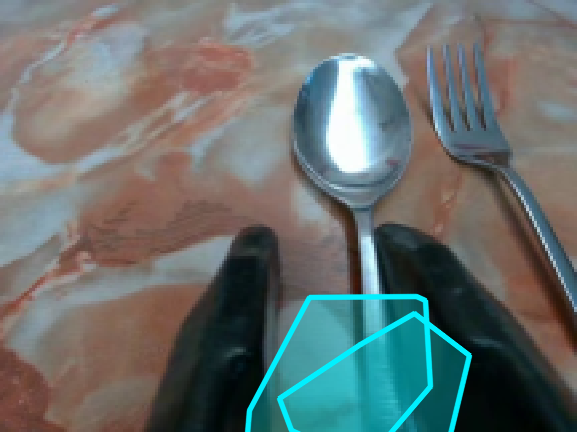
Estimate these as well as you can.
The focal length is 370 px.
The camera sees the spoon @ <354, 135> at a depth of 12.9 centimeters.
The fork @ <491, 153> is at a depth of 12.7 centimeters.
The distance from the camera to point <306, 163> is 12.9 centimeters.
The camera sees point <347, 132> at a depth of 13.0 centimeters.
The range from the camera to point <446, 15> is 19.0 centimeters.
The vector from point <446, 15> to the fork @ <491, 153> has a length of 10.3 centimeters.
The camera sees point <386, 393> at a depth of 8.8 centimeters.
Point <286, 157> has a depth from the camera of 13.3 centimeters.
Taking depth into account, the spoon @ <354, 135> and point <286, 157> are 2.6 centimeters apart.
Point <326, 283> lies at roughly 10.4 centimeters from the camera.
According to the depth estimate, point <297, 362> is 9.2 centimeters from the camera.
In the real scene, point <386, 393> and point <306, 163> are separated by 7.5 centimeters, point to point.
